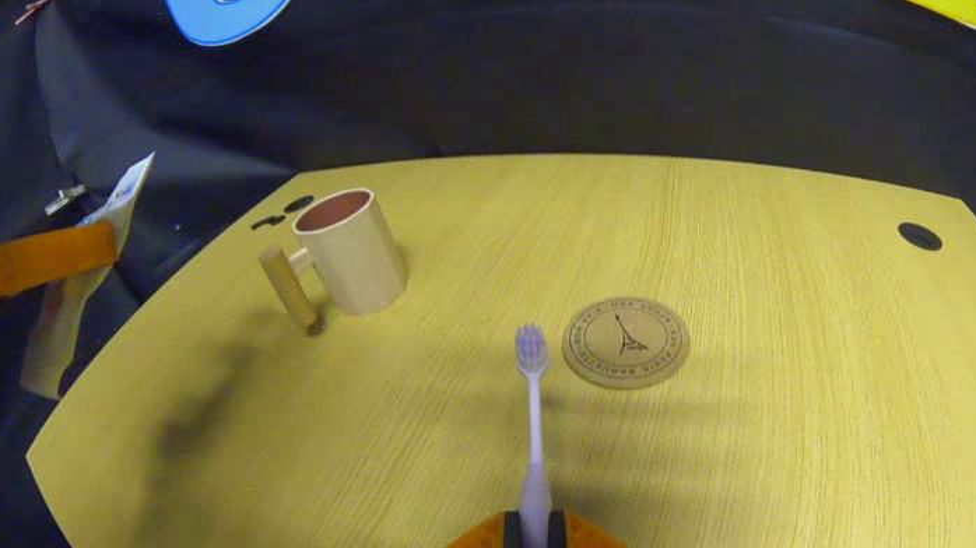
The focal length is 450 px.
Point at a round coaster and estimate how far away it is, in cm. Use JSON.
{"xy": [622, 336], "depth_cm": 30.6}
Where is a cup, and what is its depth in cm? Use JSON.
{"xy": [350, 252], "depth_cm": 33.4}
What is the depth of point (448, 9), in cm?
39.3
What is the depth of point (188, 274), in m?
0.53
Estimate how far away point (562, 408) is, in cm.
27.3
